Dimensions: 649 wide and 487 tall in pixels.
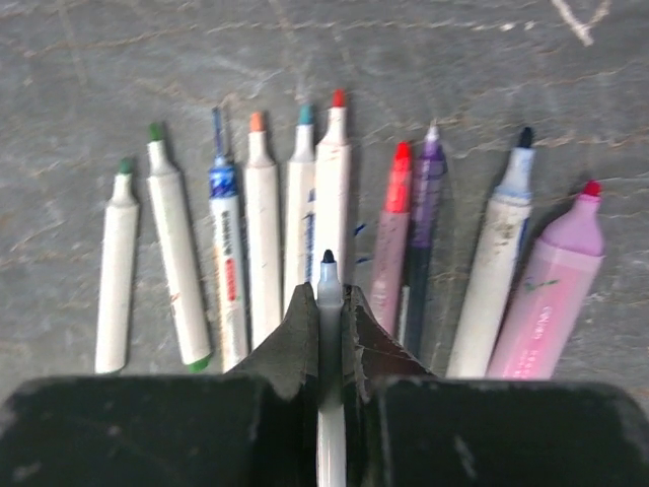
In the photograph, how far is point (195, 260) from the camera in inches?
7.81

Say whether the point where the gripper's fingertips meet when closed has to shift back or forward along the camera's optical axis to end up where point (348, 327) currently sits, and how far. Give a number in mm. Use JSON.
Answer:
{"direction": "back", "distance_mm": 45}

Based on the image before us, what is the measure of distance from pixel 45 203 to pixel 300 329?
0.545 feet

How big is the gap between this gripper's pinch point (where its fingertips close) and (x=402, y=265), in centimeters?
4.2

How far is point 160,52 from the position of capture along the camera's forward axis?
175 millimetres

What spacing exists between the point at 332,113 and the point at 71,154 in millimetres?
119

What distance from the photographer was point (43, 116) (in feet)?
0.63

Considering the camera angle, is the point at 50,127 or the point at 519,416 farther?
the point at 50,127

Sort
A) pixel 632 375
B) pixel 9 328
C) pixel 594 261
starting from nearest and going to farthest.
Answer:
pixel 594 261
pixel 632 375
pixel 9 328

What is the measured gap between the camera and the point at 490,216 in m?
0.16

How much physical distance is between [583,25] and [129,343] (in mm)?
234

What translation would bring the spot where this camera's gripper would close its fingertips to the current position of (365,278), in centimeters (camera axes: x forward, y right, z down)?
(3.7, 1.4, -0.2)

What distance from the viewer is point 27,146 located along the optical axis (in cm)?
19.9

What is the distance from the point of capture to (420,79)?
0.16m

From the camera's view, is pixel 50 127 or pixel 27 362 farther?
pixel 27 362

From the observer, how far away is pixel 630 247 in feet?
0.53

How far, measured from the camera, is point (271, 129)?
17.5 cm

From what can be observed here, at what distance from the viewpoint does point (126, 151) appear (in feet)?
0.62

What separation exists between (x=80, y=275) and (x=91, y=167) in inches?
2.14

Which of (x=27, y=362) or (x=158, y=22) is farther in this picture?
(x=27, y=362)

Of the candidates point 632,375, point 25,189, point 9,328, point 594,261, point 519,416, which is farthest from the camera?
point 9,328

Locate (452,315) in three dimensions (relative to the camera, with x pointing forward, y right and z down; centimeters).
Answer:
(18.3, 5.4, 3.0)

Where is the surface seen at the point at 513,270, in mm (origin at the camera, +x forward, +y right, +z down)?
(163, 71, 10)

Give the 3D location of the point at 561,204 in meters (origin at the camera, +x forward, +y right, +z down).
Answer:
(0.162, 0.089, -0.015)

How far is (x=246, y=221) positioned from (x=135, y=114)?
64 millimetres

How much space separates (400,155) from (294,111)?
0.04 metres

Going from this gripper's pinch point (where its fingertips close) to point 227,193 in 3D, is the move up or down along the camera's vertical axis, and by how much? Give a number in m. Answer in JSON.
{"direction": "up", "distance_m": 0.037}
